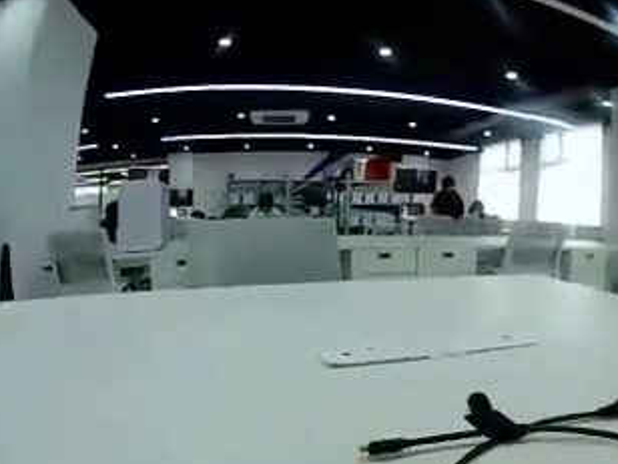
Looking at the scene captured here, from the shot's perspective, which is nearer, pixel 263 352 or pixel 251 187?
pixel 263 352

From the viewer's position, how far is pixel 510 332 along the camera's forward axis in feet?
1.890

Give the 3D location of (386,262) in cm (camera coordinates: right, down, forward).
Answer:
(46.9, 18.3, 253.3)

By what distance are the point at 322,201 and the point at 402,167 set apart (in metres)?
1.234

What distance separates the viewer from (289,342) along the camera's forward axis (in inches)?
23.09

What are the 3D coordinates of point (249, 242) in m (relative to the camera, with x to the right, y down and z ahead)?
(-0.174, 0.025, 1.231)

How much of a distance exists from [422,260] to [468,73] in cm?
319.9

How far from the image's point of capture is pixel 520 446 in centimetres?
26.3

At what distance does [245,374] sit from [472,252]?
7.915ft

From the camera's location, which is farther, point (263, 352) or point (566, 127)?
point (566, 127)

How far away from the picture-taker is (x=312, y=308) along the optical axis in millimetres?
811

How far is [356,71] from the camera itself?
4964 mm

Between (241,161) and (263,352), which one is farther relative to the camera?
(241,161)

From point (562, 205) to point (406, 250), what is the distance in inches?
161.51

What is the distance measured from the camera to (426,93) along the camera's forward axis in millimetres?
5459

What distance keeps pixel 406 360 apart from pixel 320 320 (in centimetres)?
24.1

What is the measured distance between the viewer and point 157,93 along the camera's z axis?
5360 mm

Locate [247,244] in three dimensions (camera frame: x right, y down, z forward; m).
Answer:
(-0.180, 0.031, 1.228)

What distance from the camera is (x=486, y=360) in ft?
1.524

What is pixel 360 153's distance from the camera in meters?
6.305

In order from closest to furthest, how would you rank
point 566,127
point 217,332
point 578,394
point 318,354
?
point 578,394 < point 318,354 < point 217,332 < point 566,127

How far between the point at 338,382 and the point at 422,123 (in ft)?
21.081

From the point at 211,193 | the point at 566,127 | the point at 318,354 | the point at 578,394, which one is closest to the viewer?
the point at 578,394
